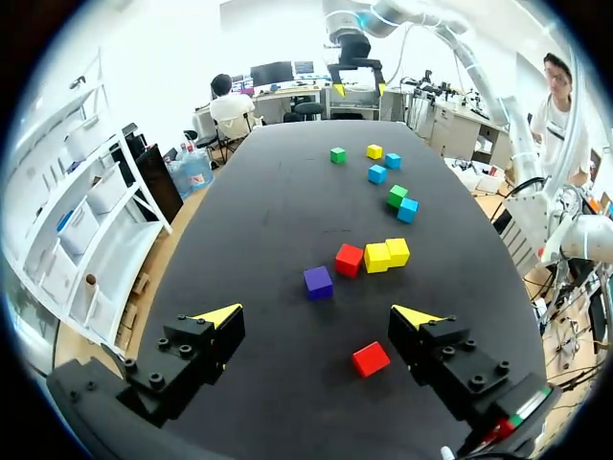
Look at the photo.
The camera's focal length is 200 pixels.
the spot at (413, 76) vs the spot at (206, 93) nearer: The spot at (413, 76)
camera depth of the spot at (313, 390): 0.2 m
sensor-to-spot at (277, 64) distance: 2.0 m
